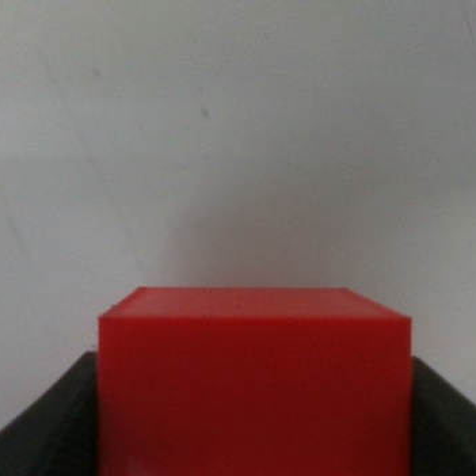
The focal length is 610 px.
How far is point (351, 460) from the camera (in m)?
0.105
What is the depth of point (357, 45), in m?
0.159
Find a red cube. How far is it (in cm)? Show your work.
Location: (255, 374)
Edge pixels: (98, 387), (410, 387)
Apparent size = 410 - 98 = 312 px
True size ≈ 5.2 cm
Depth = focal length × true size / apparent size = 610 × 5.2 / 312 = 10.2 cm
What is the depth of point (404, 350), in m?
0.106
